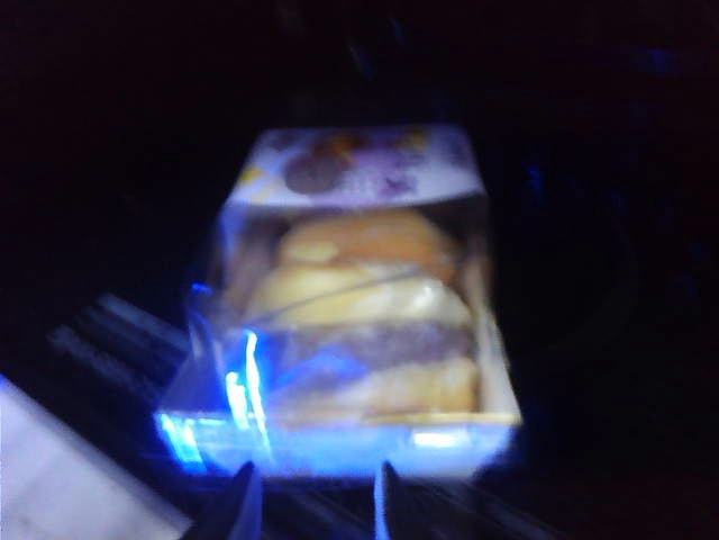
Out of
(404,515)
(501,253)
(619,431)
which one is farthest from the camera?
(501,253)

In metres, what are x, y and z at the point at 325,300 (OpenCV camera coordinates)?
(-0.010, 0.008, 0.119)

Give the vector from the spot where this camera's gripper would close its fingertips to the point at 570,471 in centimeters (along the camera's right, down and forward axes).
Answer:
(6.4, 1.8, 4.4)

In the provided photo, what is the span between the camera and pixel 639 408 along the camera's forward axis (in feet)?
0.501

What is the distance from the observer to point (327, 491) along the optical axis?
140mm

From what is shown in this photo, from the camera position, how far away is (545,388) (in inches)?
6.31

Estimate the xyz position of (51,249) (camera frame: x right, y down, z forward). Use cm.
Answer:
(-14.3, -0.9, 23.2)

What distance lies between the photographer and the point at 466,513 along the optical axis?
0.132 metres

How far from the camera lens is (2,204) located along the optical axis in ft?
0.726

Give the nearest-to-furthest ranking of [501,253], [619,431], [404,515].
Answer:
[404,515]
[619,431]
[501,253]

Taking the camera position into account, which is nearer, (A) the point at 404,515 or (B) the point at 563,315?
(A) the point at 404,515

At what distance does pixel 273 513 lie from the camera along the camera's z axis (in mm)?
136

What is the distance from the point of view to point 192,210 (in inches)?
9.91

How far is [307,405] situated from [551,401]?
0.086m

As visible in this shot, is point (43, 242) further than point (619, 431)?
Yes

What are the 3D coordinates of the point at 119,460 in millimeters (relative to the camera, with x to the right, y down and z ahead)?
(-73, 57, 151)

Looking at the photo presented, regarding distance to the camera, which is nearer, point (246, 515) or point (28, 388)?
point (246, 515)

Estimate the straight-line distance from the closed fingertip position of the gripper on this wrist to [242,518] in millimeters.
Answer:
17

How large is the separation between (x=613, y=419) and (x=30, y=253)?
242 millimetres

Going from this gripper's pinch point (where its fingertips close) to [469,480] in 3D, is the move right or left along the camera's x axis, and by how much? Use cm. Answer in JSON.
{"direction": "right", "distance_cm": 3.7}

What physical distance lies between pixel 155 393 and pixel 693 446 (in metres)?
0.163

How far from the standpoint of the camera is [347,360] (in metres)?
0.111

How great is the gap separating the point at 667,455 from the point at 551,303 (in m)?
0.063

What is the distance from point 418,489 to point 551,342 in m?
0.070

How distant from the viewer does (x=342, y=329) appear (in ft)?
0.377

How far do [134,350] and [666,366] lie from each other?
0.181m
